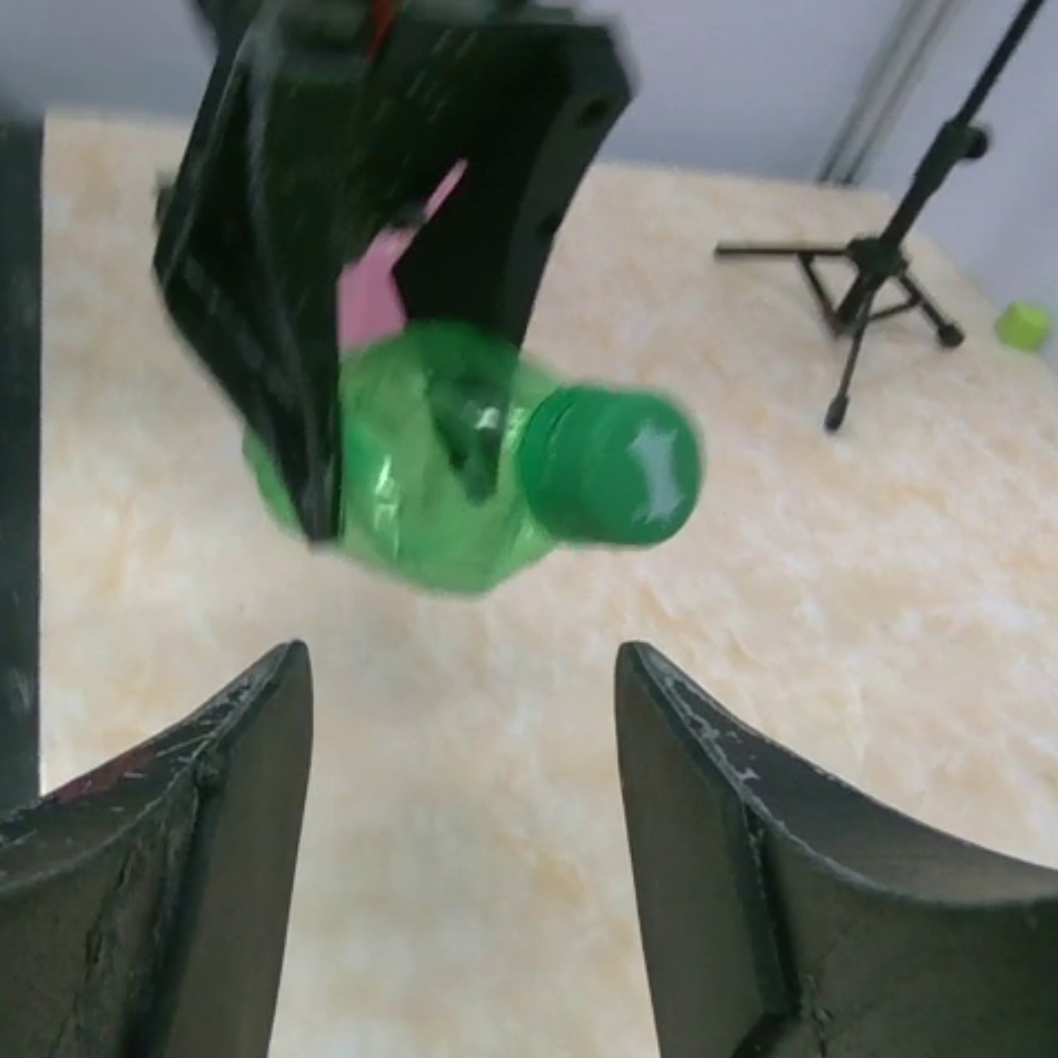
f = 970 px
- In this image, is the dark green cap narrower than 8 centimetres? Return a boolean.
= true
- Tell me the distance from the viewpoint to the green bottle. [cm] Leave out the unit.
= 19.3
